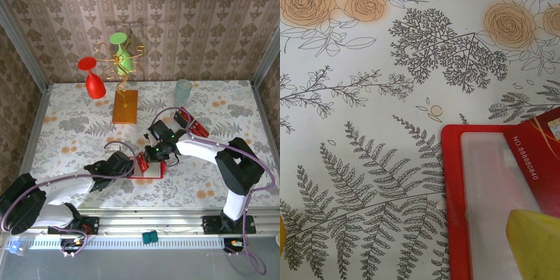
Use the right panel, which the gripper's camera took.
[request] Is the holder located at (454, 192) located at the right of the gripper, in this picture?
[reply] Yes.
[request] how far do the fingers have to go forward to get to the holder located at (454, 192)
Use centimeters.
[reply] 3.6
